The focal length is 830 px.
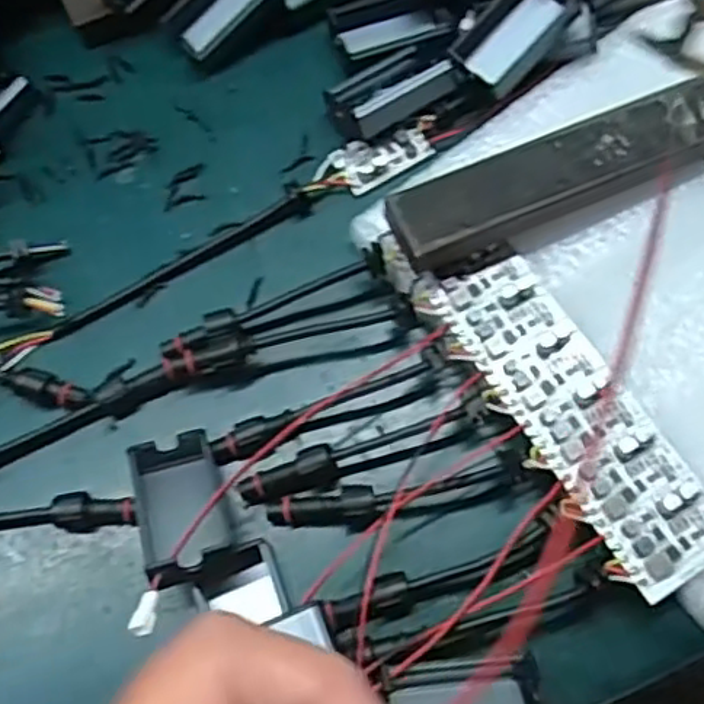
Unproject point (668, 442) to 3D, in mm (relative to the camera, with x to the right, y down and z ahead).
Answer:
(113, 32, 295)

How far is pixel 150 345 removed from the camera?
1.105 feet

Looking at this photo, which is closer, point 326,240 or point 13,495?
point 13,495

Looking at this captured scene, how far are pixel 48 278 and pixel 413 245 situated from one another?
15.2 cm

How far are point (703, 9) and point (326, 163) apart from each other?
6.64 inches

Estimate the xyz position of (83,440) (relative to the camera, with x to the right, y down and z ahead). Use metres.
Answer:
(-0.104, 0.034, 0.324)

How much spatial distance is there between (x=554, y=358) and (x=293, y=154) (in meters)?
0.147

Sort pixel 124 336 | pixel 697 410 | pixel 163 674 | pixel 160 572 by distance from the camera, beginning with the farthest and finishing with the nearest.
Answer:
pixel 124 336 > pixel 697 410 > pixel 160 572 > pixel 163 674

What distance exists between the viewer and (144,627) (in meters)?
0.263

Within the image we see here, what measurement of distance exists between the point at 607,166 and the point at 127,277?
0.197 meters

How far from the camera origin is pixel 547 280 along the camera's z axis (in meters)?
0.323

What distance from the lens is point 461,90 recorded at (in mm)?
357

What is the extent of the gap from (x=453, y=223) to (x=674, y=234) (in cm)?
9.4

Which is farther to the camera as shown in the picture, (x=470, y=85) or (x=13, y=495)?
(x=470, y=85)

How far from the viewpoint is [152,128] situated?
370 millimetres

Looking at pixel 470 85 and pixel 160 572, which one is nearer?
pixel 160 572

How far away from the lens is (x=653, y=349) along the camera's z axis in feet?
1.024

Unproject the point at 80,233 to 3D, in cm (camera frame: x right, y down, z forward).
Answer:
(-11.5, -5.0, 35.3)

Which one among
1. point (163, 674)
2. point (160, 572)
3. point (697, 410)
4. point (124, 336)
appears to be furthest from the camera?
point (124, 336)

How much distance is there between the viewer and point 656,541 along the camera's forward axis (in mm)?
284

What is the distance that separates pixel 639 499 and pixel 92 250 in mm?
237

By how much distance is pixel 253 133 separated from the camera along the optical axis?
369 millimetres

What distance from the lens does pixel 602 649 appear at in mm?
293
